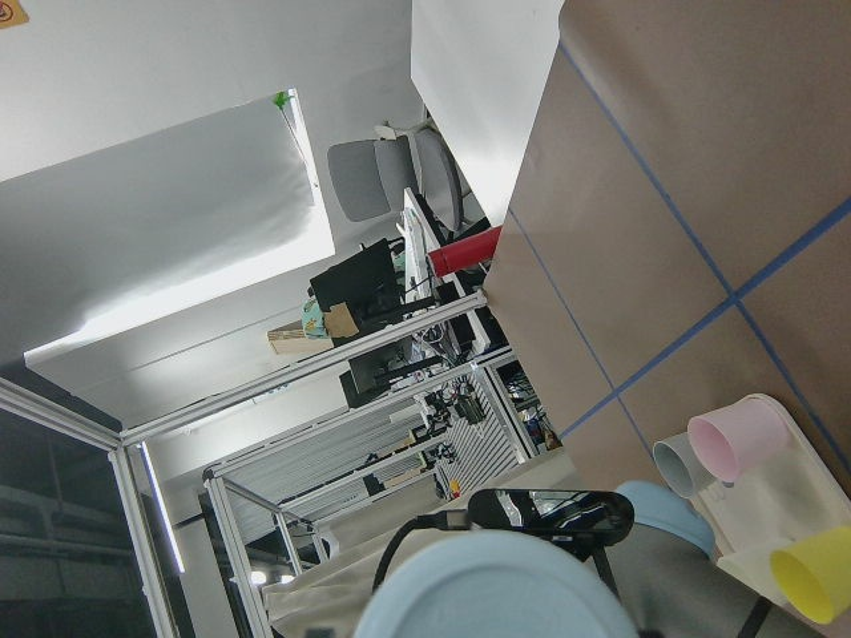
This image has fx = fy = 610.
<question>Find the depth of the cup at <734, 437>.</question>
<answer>635 mm</answer>
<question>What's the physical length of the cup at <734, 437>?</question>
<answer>97 mm</answer>
